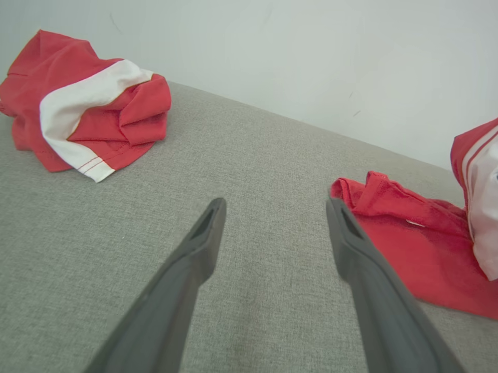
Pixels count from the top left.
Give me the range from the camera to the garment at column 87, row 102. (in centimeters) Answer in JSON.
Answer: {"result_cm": 20.0}
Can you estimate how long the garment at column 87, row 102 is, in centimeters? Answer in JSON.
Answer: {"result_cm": 15.8}
